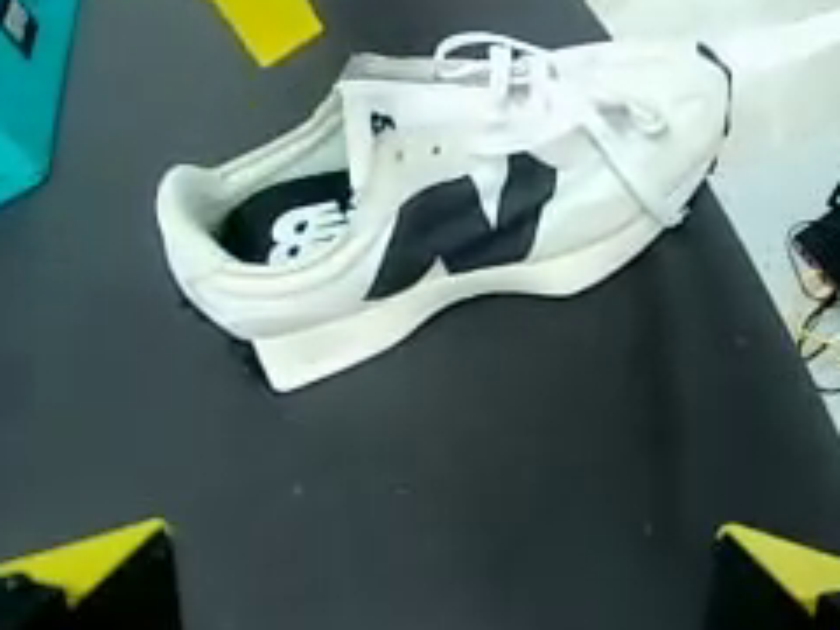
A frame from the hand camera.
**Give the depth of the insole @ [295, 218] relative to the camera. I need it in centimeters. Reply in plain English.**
Measured from the camera, the insole @ [295, 218] is 36.6 cm away.

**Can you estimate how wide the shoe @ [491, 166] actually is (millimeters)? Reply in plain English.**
The shoe @ [491, 166] has a width of 117 mm.

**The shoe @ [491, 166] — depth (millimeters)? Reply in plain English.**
Looking through the camera, the shoe @ [491, 166] is about 324 mm away.

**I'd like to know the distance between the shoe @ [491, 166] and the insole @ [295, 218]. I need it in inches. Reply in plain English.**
Between the shoe @ [491, 166] and the insole @ [295, 218], the distance is 4.2 in.

